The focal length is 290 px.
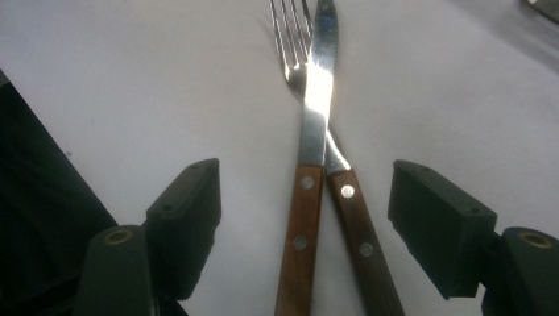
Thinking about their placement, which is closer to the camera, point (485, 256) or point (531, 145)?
point (485, 256)

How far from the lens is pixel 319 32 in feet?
0.522

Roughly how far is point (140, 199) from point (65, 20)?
13.8 centimetres

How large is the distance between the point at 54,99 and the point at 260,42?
5.12 inches

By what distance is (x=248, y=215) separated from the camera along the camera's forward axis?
0.475 ft

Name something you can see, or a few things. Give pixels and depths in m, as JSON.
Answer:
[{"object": "knife", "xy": [310, 198], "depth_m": 0.133}, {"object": "fork", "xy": [359, 237], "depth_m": 0.128}]

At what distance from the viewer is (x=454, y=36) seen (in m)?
0.160

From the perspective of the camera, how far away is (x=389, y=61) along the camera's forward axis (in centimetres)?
15.9

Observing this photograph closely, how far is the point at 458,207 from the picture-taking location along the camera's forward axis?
68 mm

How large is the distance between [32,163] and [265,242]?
15.3cm

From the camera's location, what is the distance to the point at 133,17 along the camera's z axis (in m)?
0.184

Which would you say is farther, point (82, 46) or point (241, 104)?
point (82, 46)

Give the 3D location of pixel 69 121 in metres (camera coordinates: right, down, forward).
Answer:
(-0.124, -0.022, 0.168)

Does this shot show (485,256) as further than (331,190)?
No

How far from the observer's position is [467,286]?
69 millimetres

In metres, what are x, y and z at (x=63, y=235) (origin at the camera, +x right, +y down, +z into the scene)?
(-0.117, 0.042, 0.154)

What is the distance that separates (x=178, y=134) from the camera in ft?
0.523

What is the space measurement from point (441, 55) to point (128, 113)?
0.180m
